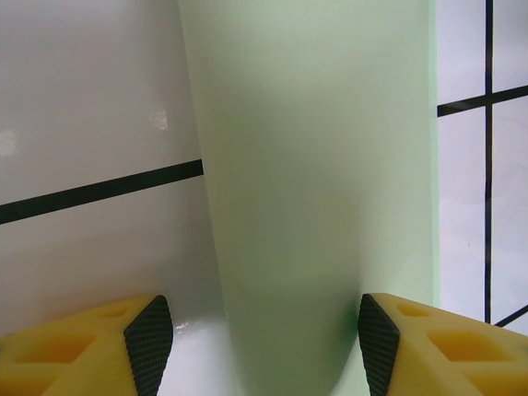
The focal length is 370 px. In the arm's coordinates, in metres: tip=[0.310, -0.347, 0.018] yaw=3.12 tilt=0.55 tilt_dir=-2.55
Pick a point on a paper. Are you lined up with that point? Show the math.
Paper: pixel (314, 138)
Spot straight below the gripper: (252, 299)
Gap right in the image ≈ 0.018 m
Gap up in the image ≈ 0.042 m
Image right, in the arm's axes = (cos(yaw), sin(yaw)) = (cos(3.12), sin(3.12)) = (-1.000, 0.022)
Image up, in the arm's axes = (-sin(yaw), cos(yaw)) = (-0.022, -1.000)
Move = gap right × image right + gap up × image up = 0.018 × (-1.000, 0.022) + 0.042 × (-0.022, -1.000) = (-0.019, -0.042) m
Target = tip + move = (0.310, -0.347) + (-0.019, -0.042) = (0.291, -0.389) m
Distance to move = √((-0.019)² + (-0.042)²) = 0.046 m
Lined up (within 0.02 m)? 0.046 ≥ 0.02, so no
